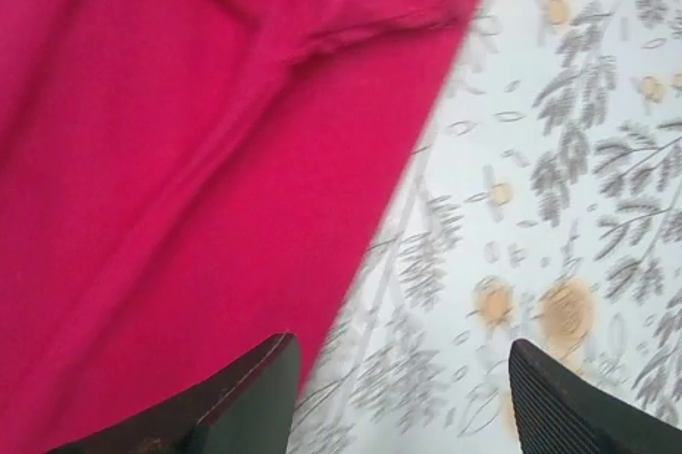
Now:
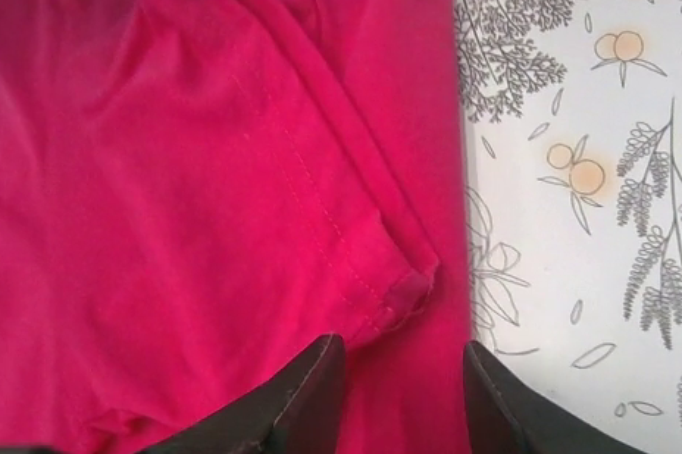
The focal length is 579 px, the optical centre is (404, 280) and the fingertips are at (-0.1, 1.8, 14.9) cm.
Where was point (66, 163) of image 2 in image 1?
out of view
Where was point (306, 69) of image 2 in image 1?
out of view
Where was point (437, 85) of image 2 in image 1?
out of view
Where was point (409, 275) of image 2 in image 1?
[460, 0]
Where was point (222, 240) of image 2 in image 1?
out of view
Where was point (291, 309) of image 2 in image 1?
out of view
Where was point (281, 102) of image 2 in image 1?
out of view
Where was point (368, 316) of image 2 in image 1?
[418, 9]
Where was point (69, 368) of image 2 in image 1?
out of view
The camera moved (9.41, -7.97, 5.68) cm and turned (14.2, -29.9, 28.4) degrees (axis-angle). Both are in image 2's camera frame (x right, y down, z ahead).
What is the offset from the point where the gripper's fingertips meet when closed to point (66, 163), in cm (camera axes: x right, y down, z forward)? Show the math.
In image 1: out of view, so can't triangulate
Depth ~ 21.9 cm
Right of the camera = (x - centre x) * depth / focal length = (66 - 404) * 21.9 / 579 = -12.8 cm
Down from the camera = (y - centre y) * depth / focal length = (163 - 280) * 21.9 / 579 = -4.4 cm
From the fingertips = (right, down, depth) - fingertips = (-12.8, -4.4, 21.9) - (-0.1, 1.8, 14.9) = (-12.7, -6.2, 7.0) cm
Between the fingers? no
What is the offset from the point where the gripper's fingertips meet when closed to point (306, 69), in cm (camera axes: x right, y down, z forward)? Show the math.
In image 1: out of view, so can't triangulate
Depth ~ 19.3 cm
Right of the camera = (x - centre x) * depth / focal length = (306 - 404) * 19.3 / 579 = -3.3 cm
Down from the camera = (y - centre y) * depth / focal length = (69 - 280) * 19.3 / 579 = -7.0 cm
From the fingertips = (right, down, depth) - fingertips = (-3.3, -7.0, 19.3) - (-0.1, 1.8, 14.9) = (-3.2, -8.8, 4.4) cm
Between the fingers? no
